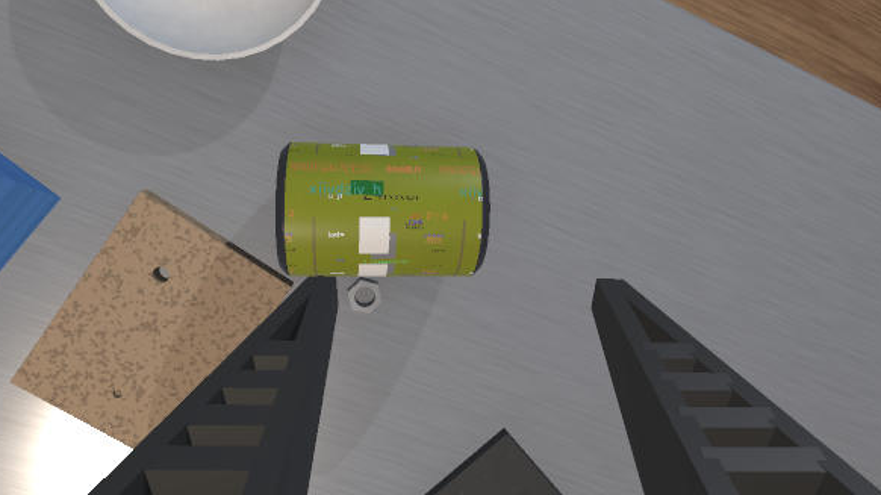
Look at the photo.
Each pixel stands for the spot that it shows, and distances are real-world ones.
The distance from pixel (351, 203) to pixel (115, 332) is 6.7 in.
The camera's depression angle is 78°.
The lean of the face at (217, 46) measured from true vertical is 40°.
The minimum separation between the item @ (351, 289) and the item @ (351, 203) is 0.6 in.
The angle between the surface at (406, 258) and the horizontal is 37°.
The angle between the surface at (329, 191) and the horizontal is 20°.
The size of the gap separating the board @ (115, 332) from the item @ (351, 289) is 1.3 in.
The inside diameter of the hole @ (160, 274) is 0.4 in.
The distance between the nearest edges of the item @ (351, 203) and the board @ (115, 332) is 0.6 in.
